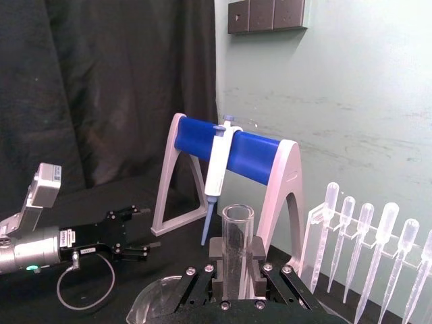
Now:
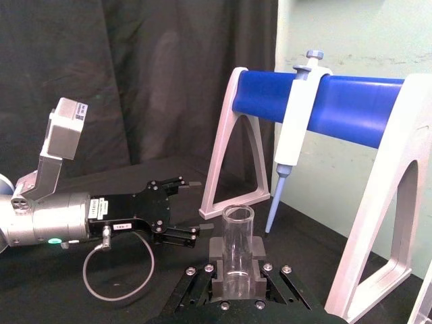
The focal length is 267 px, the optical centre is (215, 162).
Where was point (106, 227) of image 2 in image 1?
[75, 252]
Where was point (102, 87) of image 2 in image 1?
[58, 121]
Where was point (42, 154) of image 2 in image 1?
[27, 205]
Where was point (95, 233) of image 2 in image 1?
[65, 258]
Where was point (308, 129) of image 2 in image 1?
[227, 168]
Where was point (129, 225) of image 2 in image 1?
[94, 249]
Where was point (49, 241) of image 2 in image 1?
[27, 268]
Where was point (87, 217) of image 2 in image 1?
[59, 246]
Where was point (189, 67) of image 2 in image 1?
[139, 100]
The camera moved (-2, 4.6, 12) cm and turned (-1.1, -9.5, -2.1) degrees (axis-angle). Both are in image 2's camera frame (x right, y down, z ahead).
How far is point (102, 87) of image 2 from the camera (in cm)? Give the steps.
Same point in image 1: (58, 121)
Lens distortion: small
Without the rotation = (58, 121) rotated by (1.1, 9.5, 2.1) degrees = (114, 115)
Shift in y = 115 - 87 = 28 px
Pixels from centre = 115 - 162 = -47 px
Depth = (focal length * move down - pixels from centre * move ahead) / shift = (267 * 4.6 - (-47) * 12) / 28 = (1228.2 - (-564)) / 28 = 1792.2 / 28 = 64.0 cm
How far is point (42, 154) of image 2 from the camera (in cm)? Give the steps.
Same point in image 1: (27, 205)
Lens distortion: small
Without the rotation = (27, 205) rotated by (1.1, 9.5, 2.1) degrees = (86, 191)
Shift in x = 86 - 42 = 44 px
Pixels from centre = 86 - 215 = -129 px
Depth = (focal length * move right - pixels from centre * move ahead) / shift = (267 * (-2) - (-129) * 12) / 44 = (-534 - (-1548)) / 44 = 1014 / 44 = 23.0 cm
